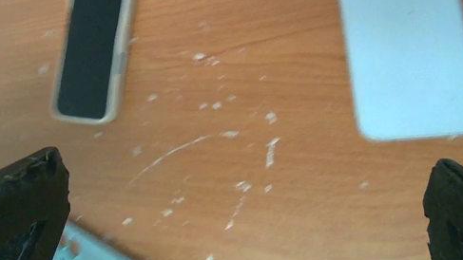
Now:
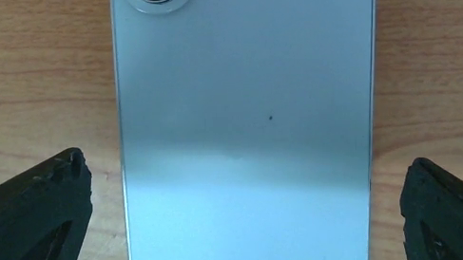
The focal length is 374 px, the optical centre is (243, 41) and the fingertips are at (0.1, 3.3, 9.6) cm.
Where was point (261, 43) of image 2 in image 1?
out of view
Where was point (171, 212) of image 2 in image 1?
[372, 64]
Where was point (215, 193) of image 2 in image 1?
[391, 53]
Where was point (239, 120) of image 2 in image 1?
[397, 17]
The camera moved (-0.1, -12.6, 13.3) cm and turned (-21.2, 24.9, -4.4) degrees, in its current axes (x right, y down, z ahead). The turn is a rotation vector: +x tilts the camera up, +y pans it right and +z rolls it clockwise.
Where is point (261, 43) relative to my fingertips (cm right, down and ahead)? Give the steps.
Same point in image 1: out of view, so can't triangulate
Estimated depth: about 10.2 cm
Right of the camera = (x - centre x) * depth / focal length = (261 - 243) * 10.2 / 374 = 0.5 cm
Down from the camera = (y - centre y) * depth / focal length = (43 - 41) * 10.2 / 374 = 0.1 cm
From the fingertips = (right, down, depth) - fingertips = (0.5, 0.1, 10.2) - (0.1, 3.3, 9.6) = (0.4, -3.2, 0.6) cm
Is that point where the fingertips would close? no
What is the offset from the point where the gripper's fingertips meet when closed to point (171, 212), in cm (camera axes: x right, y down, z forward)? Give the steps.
Same point in image 1: (372, 64)
Lens distortion: small
Without the rotation = (372, 64) rotated by (21.2, -24.9, 4.4) degrees = (208, -74)
Parallax in y = -74 - 212 = -286 px
Pixels from centre = -74 - 41 = -115 px
Depth = (focal length * move down - pixels from centre * move ahead) / parallax = (374 * (-12.6) - (-115) * 13.3) / (-286) = (-4712.4 - (-1529.5)) / (-286) = -3182.9 / (-286) = 11.1 cm
Right of the camera = (x - centre x) * depth / focal length = (171 - 243) * 11.1 / 374 = -2.1 cm
Down from the camera = (y - centre y) * depth / focal length = (212 - 41) * 11.1 / 374 = 5.1 cm
From the fingertips = (right, down, depth) - fingertips = (-2.1, 5.1, 11.1) - (0.1, 3.3, 9.6) = (-2.2, 1.8, 1.5) cm
Is that point where the fingertips would close? no
